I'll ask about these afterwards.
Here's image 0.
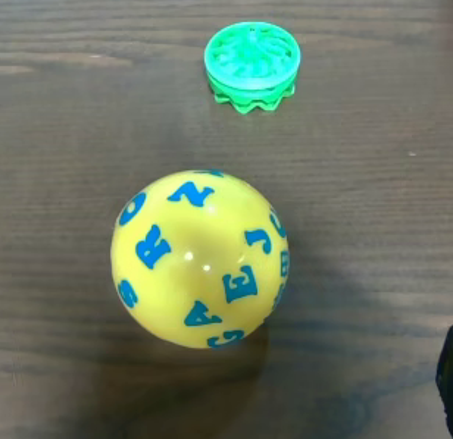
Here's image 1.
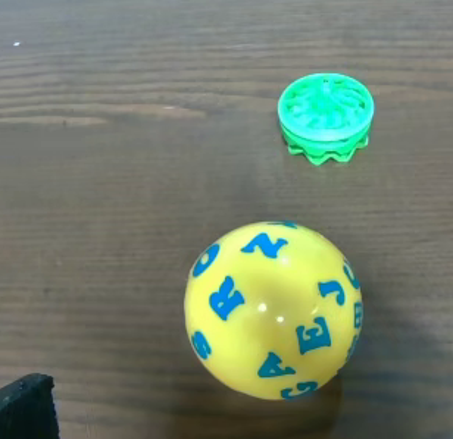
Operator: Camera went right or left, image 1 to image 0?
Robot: right
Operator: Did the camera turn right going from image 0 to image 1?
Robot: no
